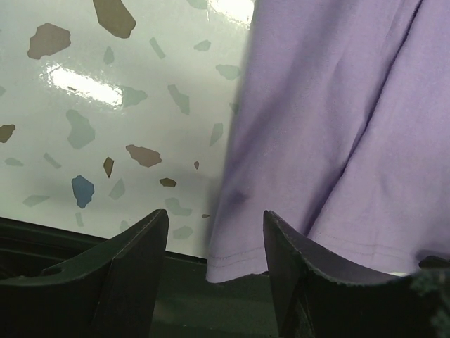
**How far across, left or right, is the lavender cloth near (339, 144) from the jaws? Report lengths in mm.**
For the fingers to line up with the lavender cloth near (339, 144), the hand should shift 83 millimeters right.

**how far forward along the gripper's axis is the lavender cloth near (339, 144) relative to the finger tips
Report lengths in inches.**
The axial distance from the jaws to the lavender cloth near (339, 144) is 2.2 inches.

